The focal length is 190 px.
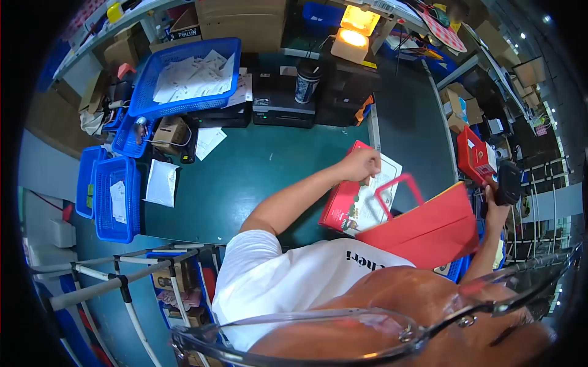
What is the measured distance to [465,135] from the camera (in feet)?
2.98

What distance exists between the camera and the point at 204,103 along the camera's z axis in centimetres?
55.2

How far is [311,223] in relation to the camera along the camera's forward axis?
711 mm

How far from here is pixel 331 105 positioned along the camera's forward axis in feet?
2.17

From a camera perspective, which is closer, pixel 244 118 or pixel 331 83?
pixel 331 83

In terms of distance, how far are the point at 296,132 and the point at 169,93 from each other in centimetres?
57.7

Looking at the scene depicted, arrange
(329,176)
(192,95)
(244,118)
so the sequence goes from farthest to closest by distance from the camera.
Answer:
(244,118) → (192,95) → (329,176)

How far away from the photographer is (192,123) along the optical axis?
0.66 meters

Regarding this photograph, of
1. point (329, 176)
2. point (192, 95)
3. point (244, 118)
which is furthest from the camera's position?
point (244, 118)

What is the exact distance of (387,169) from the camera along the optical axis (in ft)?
2.29

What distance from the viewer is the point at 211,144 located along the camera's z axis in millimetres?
700

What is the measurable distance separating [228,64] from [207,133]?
310 mm

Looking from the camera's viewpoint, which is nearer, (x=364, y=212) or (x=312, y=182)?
(x=312, y=182)

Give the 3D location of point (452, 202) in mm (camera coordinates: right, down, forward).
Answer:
(365, 36, 381)

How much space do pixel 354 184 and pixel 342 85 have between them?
0.35m

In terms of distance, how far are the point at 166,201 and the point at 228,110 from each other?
0.45 metres

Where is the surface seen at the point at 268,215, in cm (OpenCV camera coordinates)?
(-8.9, 6.0, 41.2)

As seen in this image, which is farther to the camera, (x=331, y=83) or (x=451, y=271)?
(x=451, y=271)

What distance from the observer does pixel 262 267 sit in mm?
218

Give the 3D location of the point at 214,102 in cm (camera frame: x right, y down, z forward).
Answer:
(-33.0, -30.1, 55.5)

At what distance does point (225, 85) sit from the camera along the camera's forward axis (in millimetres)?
537

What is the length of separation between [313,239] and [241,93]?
0.63 m

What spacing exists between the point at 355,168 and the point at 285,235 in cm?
41.3
